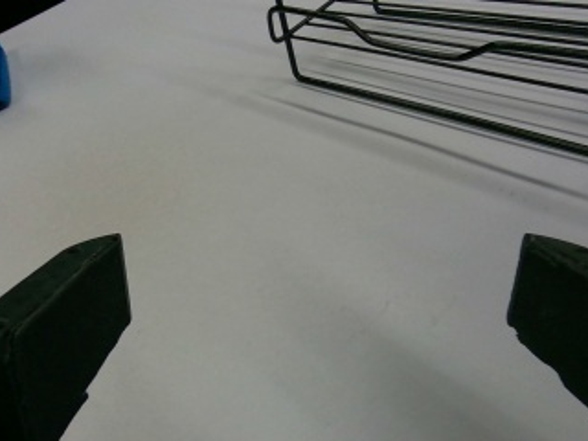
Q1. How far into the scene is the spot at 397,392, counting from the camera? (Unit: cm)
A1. 13.9

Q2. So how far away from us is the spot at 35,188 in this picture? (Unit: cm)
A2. 26.0

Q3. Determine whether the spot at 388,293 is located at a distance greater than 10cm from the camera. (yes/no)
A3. Yes

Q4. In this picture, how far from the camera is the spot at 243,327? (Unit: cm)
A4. 16.5

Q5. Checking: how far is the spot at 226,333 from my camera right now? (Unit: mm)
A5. 165

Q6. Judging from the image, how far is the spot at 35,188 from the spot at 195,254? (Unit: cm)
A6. 14.5

